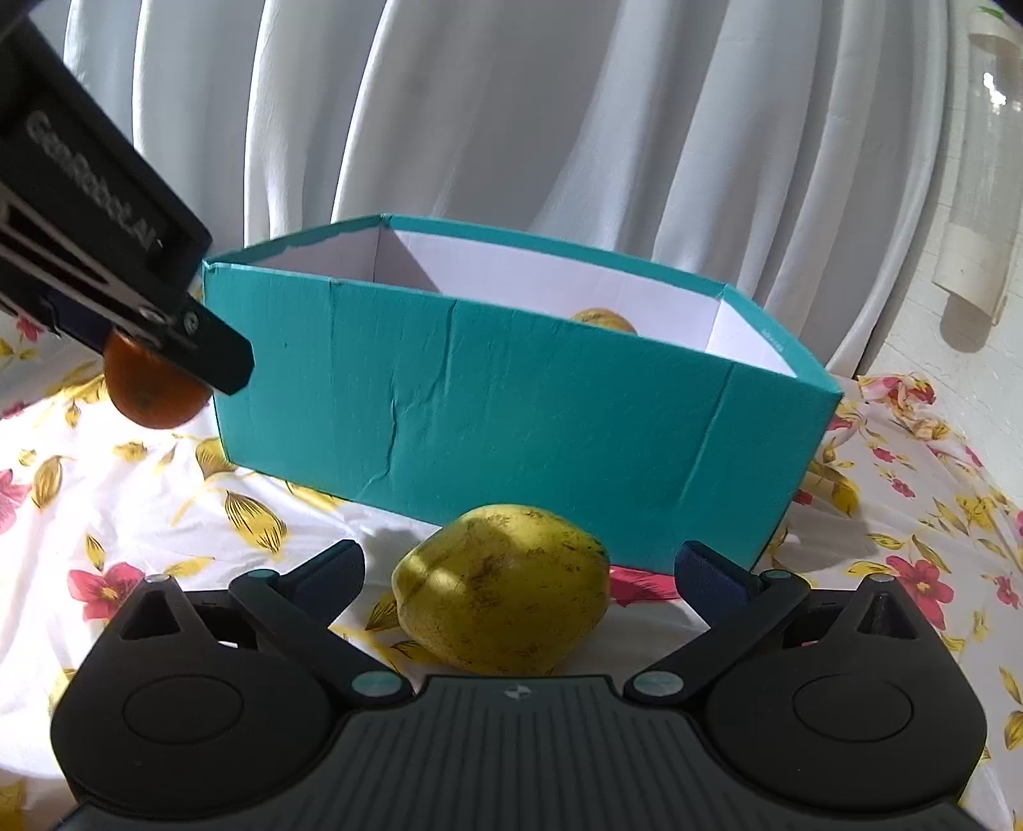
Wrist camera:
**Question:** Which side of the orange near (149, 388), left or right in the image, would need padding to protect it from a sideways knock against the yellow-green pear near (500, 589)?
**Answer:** right

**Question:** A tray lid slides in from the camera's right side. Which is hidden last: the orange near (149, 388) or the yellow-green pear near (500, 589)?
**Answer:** the orange

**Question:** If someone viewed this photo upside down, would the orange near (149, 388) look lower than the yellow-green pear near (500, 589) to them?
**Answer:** yes

